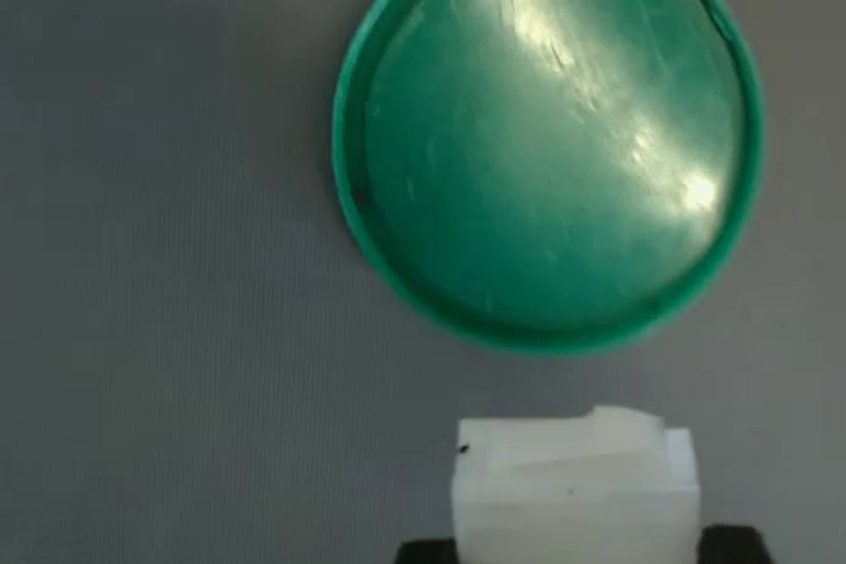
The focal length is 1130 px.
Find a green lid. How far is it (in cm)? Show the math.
Pixel: (549, 137)
Edges: (334, 132), (760, 132)
Size in pixels = 760 − 334 = 426 px
Real size ≈ 8.5 cm
Distance = focal length × real size ÷ size in pixels = 1130 × 8.5 ÷ 426 = 22.5 cm
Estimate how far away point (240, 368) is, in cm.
24.1
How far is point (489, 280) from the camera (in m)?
0.237
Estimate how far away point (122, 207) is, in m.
0.229
